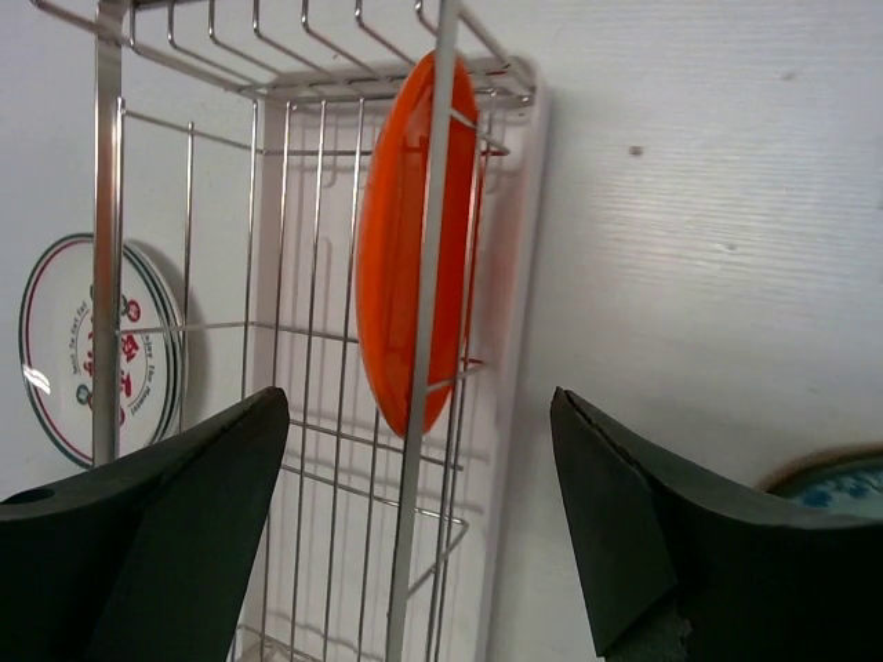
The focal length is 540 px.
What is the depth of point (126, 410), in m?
0.46
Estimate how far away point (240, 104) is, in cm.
39.0
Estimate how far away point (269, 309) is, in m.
0.40
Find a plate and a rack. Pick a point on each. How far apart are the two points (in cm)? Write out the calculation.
Plate: at (391, 228), depth ≈ 16.9 cm
Rack: at (378, 516), depth ≈ 36.5 cm
Difference across the image ≈ 15.7 cm
Depth difference = 36.5 - 16.9 = 19.6 cm
Distance = √(difference across the image² + depth difference²) = √(15.7² + 19.6²) = 25.1 cm
